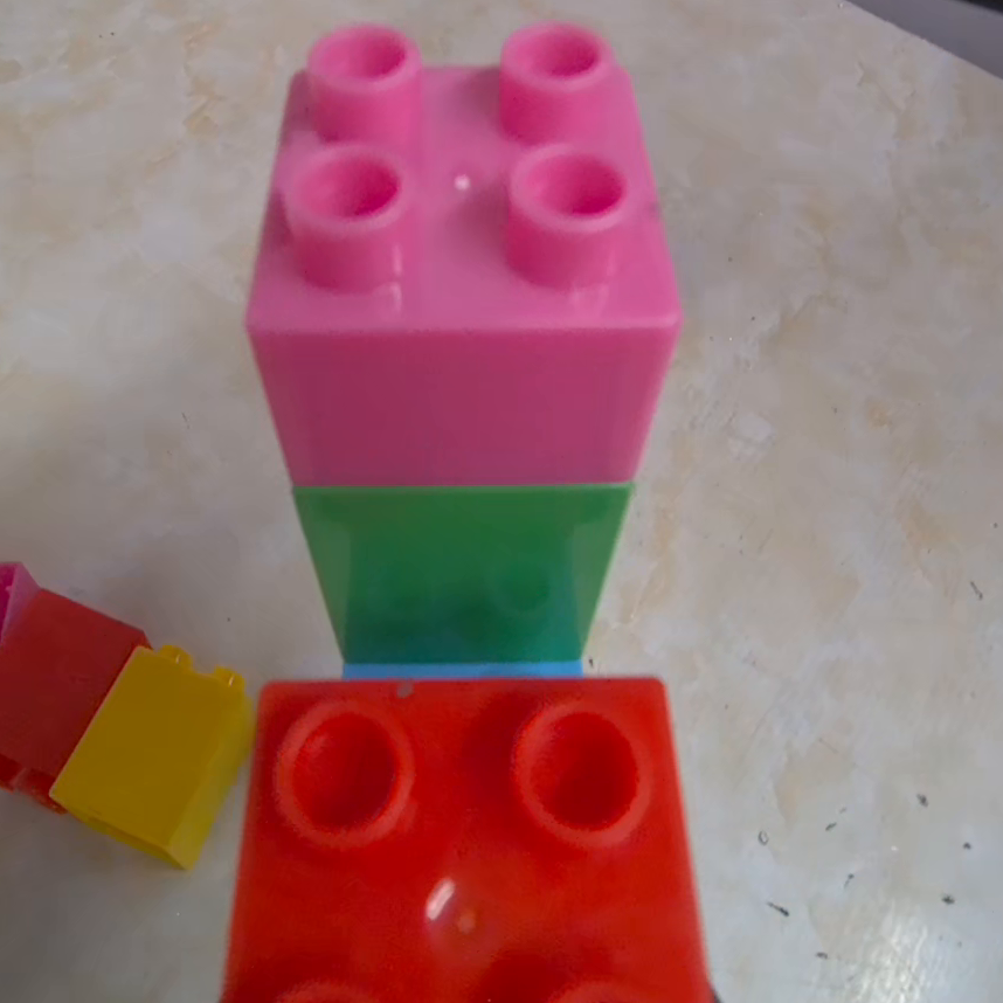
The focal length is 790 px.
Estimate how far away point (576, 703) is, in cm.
6.5
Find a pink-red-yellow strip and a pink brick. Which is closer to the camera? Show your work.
Pink-red-yellow strip: pixel (60, 726), depth ≈ 19.2 cm
Pink brick: pixel (462, 302), depth ≈ 6.0 cm
Compare the depths: 6.0 < 19.2
Closer: pink brick
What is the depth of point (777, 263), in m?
0.361
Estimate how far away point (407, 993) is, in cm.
5.5
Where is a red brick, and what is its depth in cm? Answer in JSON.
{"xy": [462, 905], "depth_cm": 5.8}
